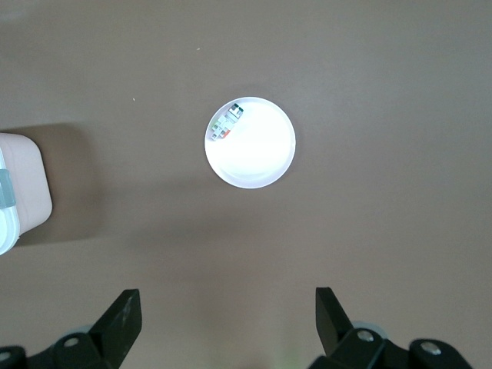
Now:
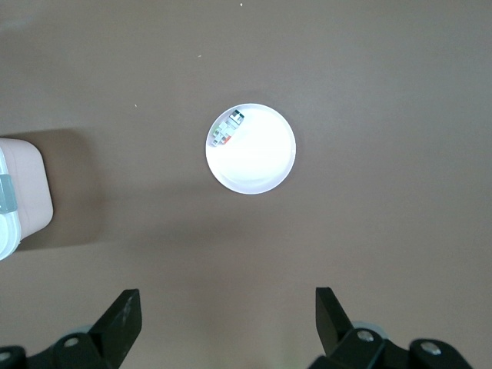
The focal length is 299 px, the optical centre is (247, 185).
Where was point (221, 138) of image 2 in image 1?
[220, 132]
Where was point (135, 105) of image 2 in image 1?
[133, 99]
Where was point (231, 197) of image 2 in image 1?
[230, 191]
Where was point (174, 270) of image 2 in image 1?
[174, 264]
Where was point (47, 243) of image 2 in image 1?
[46, 238]
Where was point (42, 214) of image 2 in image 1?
[41, 209]
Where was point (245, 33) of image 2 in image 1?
[244, 25]
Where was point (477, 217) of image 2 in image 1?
[478, 211]
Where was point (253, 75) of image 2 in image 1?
[252, 68]
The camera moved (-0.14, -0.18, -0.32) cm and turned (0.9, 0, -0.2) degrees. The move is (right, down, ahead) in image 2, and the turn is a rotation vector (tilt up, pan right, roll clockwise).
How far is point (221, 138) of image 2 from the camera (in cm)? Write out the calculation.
Match in image 1: (220, 132)
Lens distortion: small
Without the rotation = (220, 132) rotated by (-0.9, 0, 0.2) degrees = (220, 137)
Shift in x = 220 − 221 = -1 px, too small to triangulate
Depth by eye ≈ 59.1 cm
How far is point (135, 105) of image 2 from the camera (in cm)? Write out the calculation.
Match in image 1: (133, 99)
Lens distortion: small
Without the rotation = (133, 99) rotated by (-0.9, 0, 0.2) degrees = (134, 104)
Shift in x = 134 − 135 = -1 px, too small to triangulate
Depth by eye ≈ 61.9 cm
